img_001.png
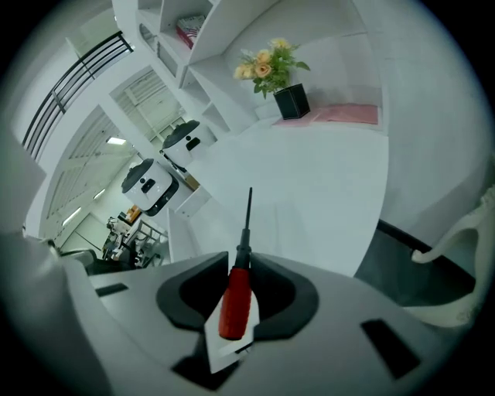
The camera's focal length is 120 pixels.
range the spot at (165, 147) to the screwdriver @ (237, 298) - 148 cm
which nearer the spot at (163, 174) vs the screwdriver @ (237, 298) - the screwdriver @ (237, 298)
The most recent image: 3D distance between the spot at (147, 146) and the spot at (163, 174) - 82 cm
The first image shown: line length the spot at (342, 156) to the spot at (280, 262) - 24 cm
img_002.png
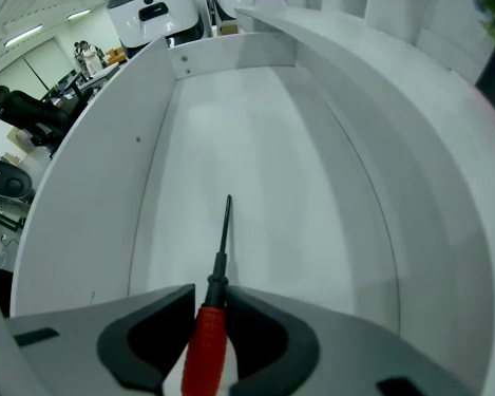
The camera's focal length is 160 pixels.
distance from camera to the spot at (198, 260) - 14 cm
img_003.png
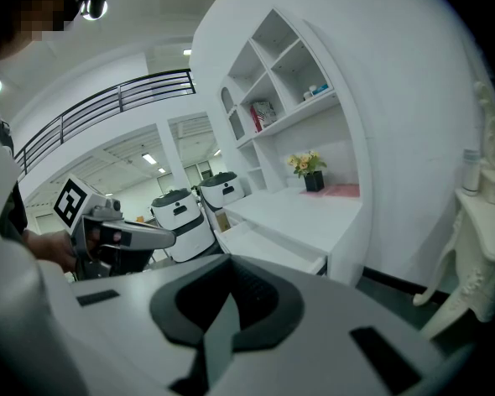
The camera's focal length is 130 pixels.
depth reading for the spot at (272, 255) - 59 cm
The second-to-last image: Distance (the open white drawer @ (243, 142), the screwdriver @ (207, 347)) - 23 cm
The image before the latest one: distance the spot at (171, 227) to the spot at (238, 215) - 8 cm
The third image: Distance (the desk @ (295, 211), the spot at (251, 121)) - 84 cm
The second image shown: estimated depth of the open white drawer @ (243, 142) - 22 cm
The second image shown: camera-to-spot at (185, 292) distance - 9 cm
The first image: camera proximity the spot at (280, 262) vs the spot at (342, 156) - the spot at (280, 262)
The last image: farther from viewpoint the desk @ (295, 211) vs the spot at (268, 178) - the spot at (268, 178)
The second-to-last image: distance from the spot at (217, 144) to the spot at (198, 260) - 15 cm
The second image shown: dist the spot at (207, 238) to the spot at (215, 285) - 6 cm
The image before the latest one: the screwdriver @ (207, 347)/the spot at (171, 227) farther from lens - the spot at (171, 227)
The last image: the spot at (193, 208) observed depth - 150 cm
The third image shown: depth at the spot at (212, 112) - 192 cm
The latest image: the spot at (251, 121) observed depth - 100 cm
